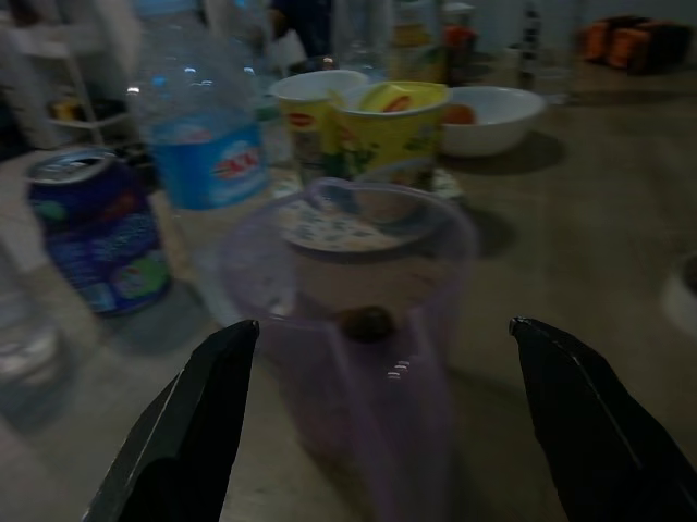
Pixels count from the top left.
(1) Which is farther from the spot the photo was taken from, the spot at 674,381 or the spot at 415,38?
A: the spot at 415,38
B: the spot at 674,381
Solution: A: the spot at 415,38
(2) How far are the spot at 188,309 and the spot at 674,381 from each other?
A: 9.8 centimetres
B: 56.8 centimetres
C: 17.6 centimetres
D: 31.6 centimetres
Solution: D: 31.6 centimetres
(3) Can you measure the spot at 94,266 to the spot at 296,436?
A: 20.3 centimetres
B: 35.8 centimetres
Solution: A: 20.3 centimetres
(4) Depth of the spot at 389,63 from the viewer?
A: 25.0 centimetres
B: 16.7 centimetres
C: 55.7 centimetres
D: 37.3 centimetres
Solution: C: 55.7 centimetres
